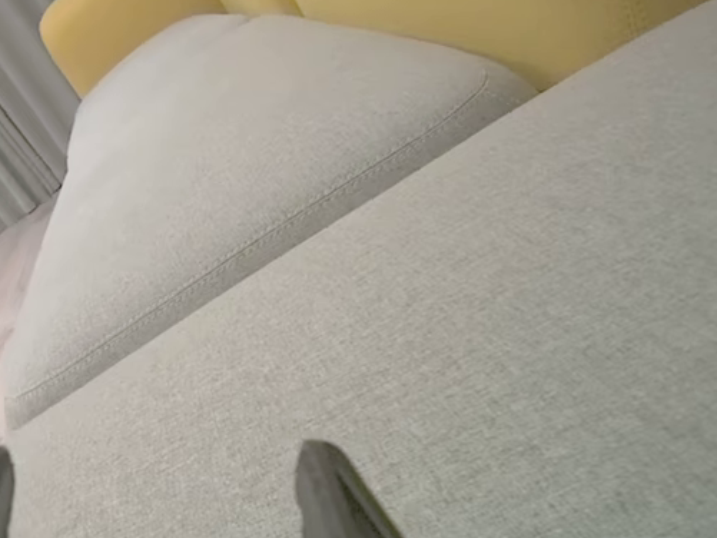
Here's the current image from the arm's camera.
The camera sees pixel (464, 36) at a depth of 81 cm.
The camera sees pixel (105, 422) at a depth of 36 cm.
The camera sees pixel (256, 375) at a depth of 32 cm.
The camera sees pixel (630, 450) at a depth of 21 cm.
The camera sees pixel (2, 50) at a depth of 338 cm.
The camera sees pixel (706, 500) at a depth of 19 cm.
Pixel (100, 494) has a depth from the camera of 29 cm.
